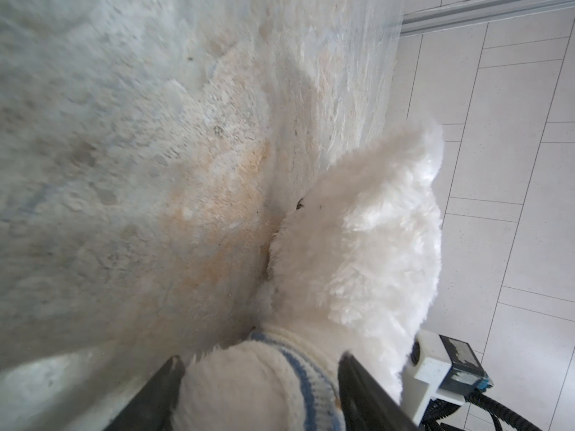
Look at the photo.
Q1. Now find how far the surface at (38, 327) is from the surface at (318, 119). In mm, please. Number only.
A1. 229

Q2. Now find how far the surface at (162, 330) is from the surface at (516, 251). In mm, please. Number only.
A2. 757

Q3. Now find how far the surface at (136, 244) is from the surface at (224, 92). In mm, please. Number only.
A3. 76

Q4. Let me know the depth of the surface at (136, 244). In mm, please. Number only.
A4. 83

